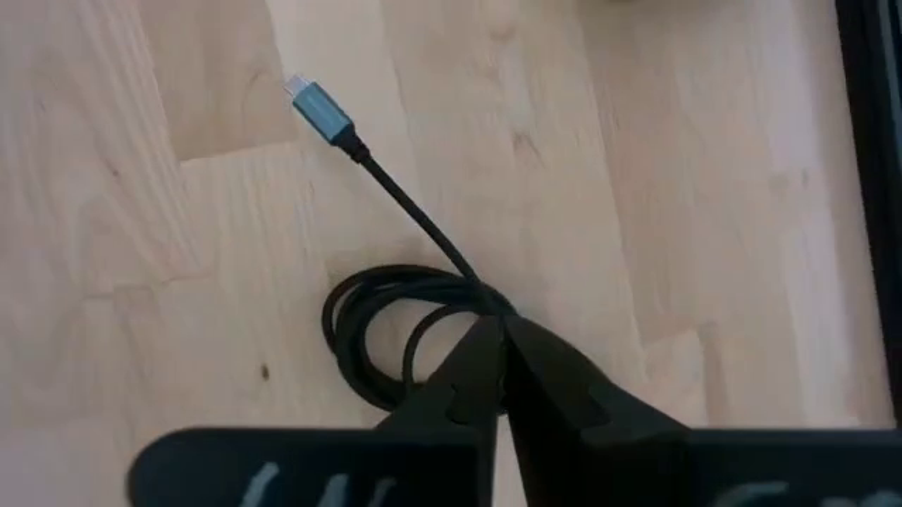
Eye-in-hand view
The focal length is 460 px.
The gripper's remaining advance to be level with the black coil at (x=472, y=289) is 87 mm.
Lining my fingers up with the black coil at (x=472, y=289) takes a sideways move of 2 mm left.
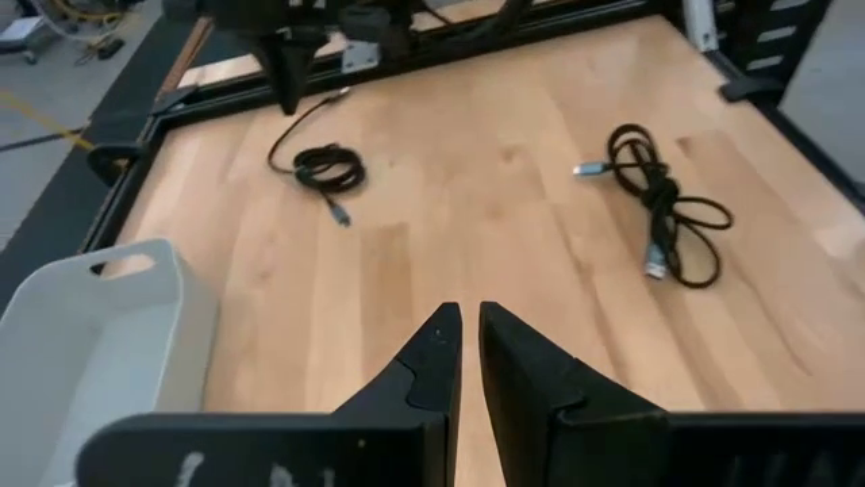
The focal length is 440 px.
The gripper's remaining advance to be level with the coil at (x=329, y=169) is 411 mm.
Lining my fingers up with the coil at (x=329, y=169) takes a sideways move of 136 mm left.
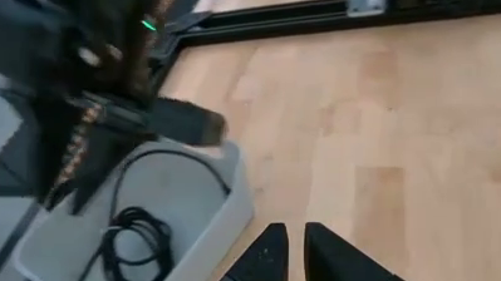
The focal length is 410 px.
The gripper's remaining advance to be level with the black coil at (x=134, y=249) is 275 mm.
Lining my fingers up with the black coil at (x=134, y=249) takes a sideways move of 140 mm left.
